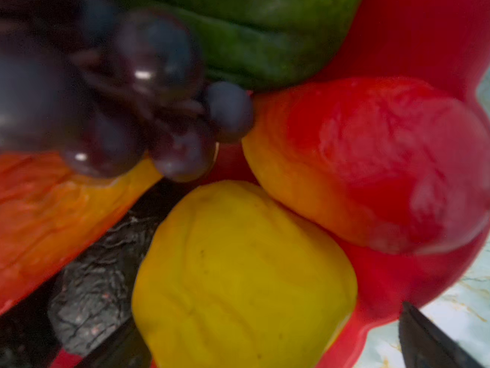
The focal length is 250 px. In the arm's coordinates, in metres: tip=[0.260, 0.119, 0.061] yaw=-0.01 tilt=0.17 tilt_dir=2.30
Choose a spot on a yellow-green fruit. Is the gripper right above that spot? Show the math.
Yellow-green fruit: pixel (252, 351)
Where the gripper would land: (282, 239)
Error right in the image: about -0.002 m
Error up in the image: about 0.017 m (measured parallel to the ground, though from here the point appears below the landing spot)
Image right, in the arm's axes = (cos(yaw), sin(yaw)) = (cos(-0.01), sin(-0.01)) = (1.000, -0.010)
Image up, in the arm's axes = (-sin(yaw), cos(yaw)) = (0.010, 1.000)
Move = error right * image right + error up * image up = -0.002 * (1.000, -0.010) + 0.017 * (0.010, 1.000) = (-0.002, 0.017) m
Target = tip + move = (0.260, 0.119) + (-0.002, 0.017) = (0.258, 0.136) m
Length of the move = sqrt((-0.002)^2 + 0.017^2) = 0.017 m
Lined up (within 0.02 m)? 0.017 < 0.02, so yes
